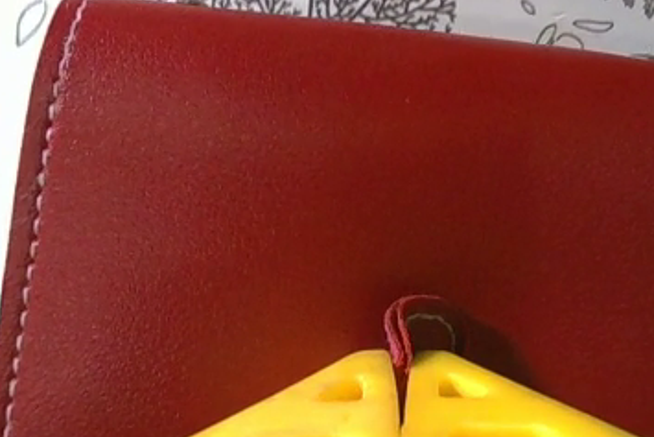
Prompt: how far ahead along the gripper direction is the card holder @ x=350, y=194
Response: 1.5cm

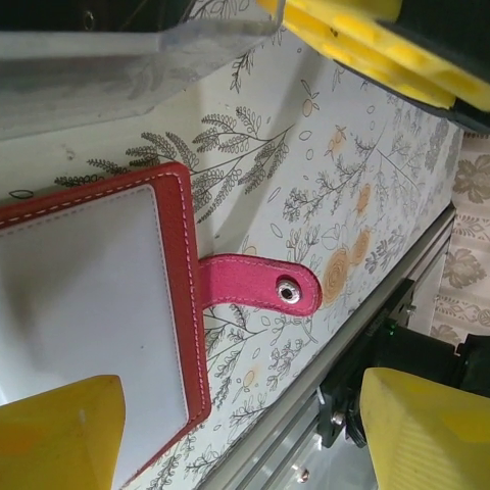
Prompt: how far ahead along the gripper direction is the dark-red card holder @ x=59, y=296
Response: 1.4cm

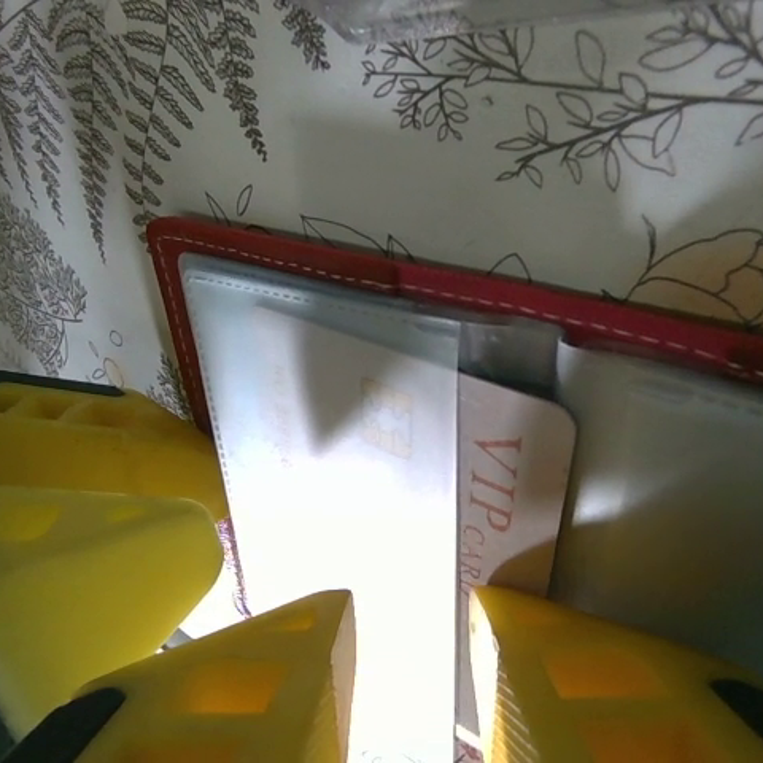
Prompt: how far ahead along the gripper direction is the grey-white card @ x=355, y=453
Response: 1.7cm

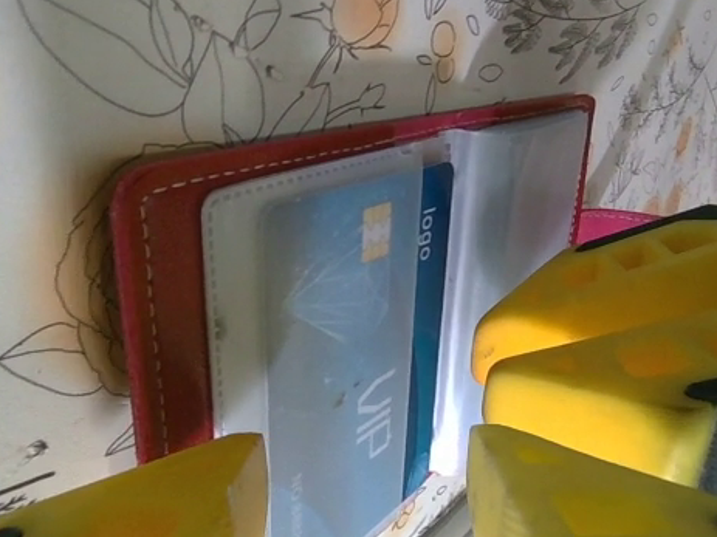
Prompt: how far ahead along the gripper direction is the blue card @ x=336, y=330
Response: 2.6cm

